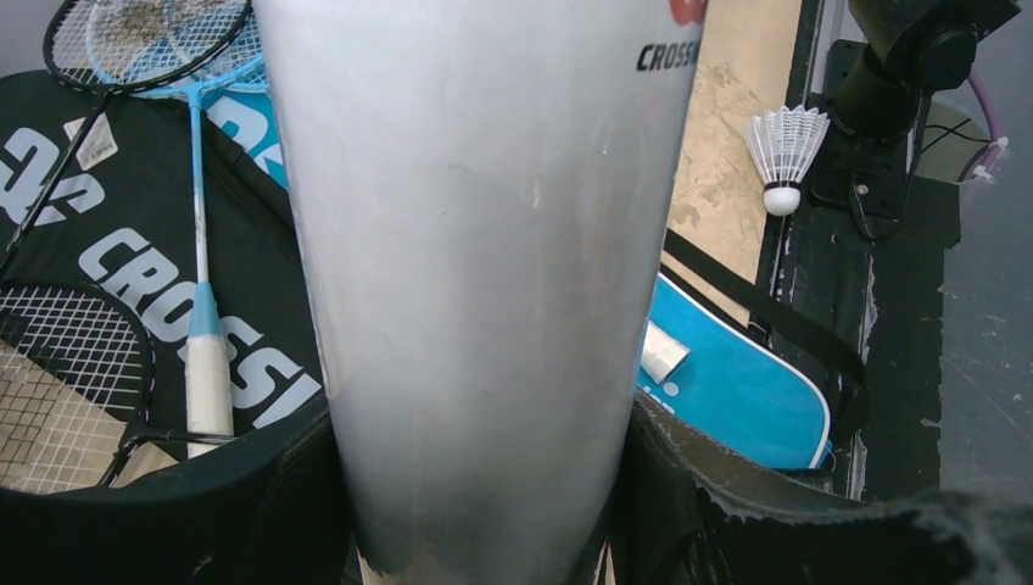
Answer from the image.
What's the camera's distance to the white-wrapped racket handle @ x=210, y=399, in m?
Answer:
~0.343 m.
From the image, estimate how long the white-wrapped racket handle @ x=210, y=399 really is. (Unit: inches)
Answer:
~2.7 in.
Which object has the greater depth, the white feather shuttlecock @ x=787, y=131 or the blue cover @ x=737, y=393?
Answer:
The white feather shuttlecock.
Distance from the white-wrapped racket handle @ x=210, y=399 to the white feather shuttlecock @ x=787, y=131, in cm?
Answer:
~46.2 cm.
